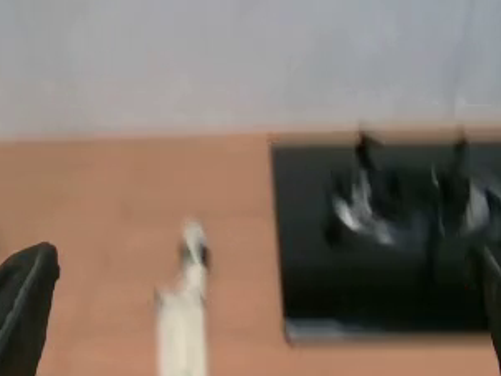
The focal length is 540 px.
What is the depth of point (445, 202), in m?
0.631
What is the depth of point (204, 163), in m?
0.771
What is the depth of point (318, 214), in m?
0.650
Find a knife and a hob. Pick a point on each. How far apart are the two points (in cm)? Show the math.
Knife: at (179, 345), depth ≈ 47.3 cm
Hob: at (442, 239), depth ≈ 59.9 cm
Difference across the image ≈ 29.9 cm
Depth difference = 59.9 - 47.3 = 12.6 cm
Distance = √(difference across the image² + depth difference²) = √(29.9² + 12.6²) = 32.4 cm
